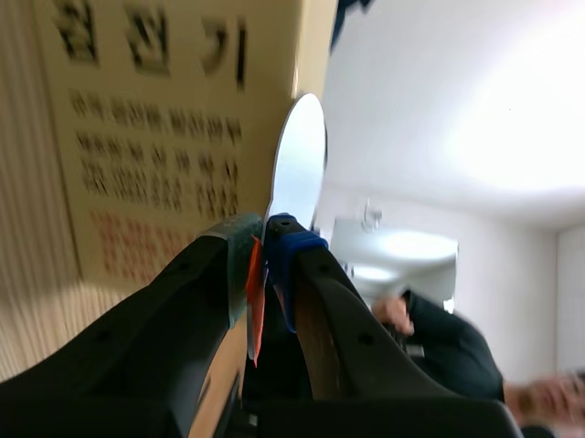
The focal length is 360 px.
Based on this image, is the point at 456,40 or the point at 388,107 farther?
the point at 388,107

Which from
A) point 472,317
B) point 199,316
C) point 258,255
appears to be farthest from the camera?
point 472,317

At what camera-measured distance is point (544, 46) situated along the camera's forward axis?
1.158 meters

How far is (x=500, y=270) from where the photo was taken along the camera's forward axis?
2326 mm

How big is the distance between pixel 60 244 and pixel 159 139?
0.078m

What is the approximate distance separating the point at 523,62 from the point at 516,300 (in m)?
1.619

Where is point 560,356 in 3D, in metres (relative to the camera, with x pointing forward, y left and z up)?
(2.101, -1.565, -0.832)

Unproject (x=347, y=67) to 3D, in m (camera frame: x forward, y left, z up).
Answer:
(1.459, -0.203, 0.613)

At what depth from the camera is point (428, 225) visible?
246.1 cm

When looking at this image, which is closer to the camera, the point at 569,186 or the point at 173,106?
the point at 173,106

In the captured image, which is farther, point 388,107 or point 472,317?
point 472,317

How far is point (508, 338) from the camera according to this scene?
222.4 cm

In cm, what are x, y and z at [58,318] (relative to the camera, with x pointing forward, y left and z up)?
(17.9, 12.2, -5.1)

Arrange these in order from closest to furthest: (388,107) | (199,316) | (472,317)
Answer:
1. (199,316)
2. (388,107)
3. (472,317)

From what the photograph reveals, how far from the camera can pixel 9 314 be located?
149mm

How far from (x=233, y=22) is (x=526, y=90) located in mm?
1563

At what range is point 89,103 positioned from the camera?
0.468 feet

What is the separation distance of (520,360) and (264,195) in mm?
2628

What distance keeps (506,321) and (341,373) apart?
2.633 m

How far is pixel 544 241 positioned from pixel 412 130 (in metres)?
1.358

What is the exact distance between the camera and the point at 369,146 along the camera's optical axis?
1.965 meters

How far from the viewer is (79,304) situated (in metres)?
0.194

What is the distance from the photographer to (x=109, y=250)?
178 millimetres
